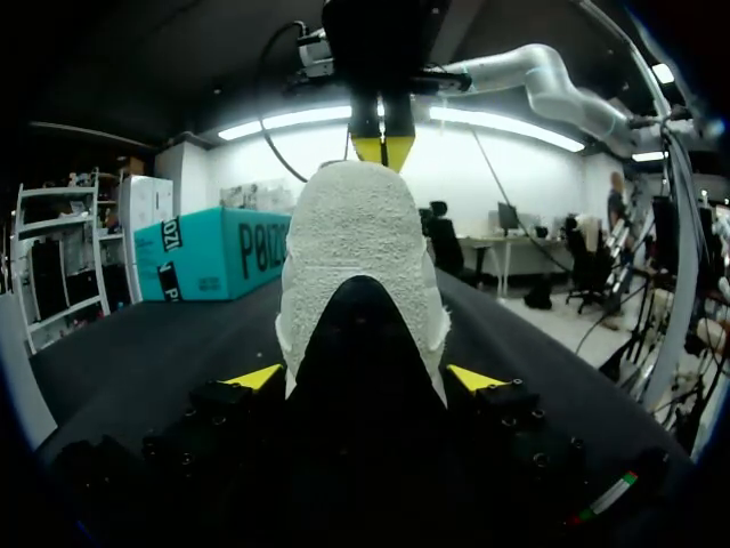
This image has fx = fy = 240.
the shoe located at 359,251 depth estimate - 0.08 m
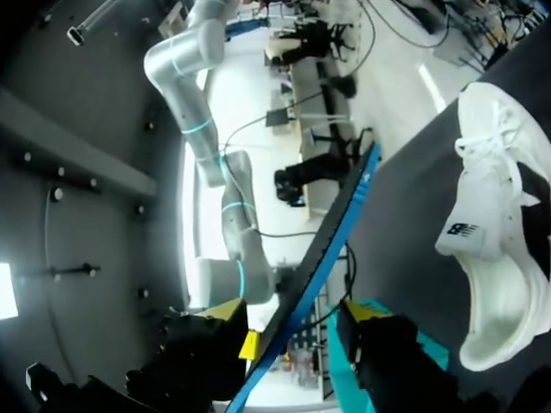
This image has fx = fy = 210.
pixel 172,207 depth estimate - 3.25 m
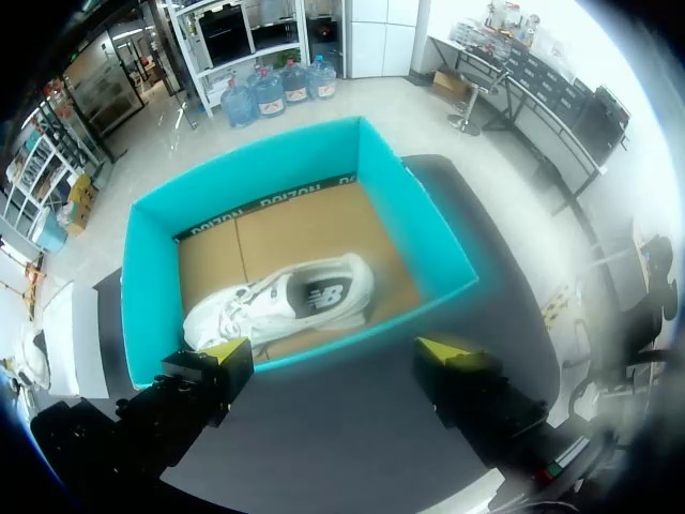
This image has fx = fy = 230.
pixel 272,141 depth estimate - 0.29 m
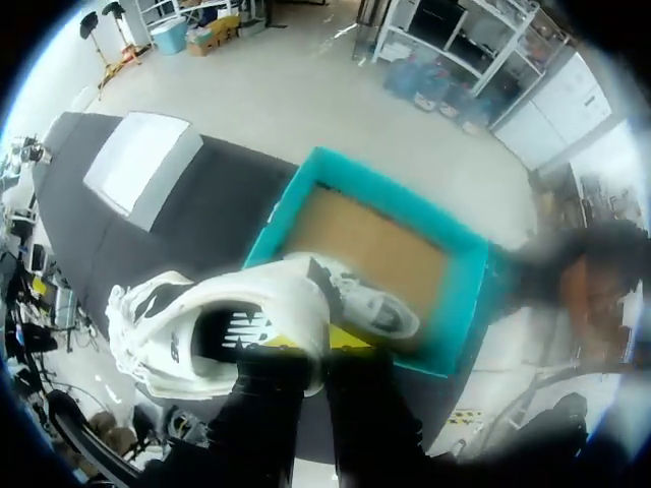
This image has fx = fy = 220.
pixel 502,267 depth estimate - 0.50 m
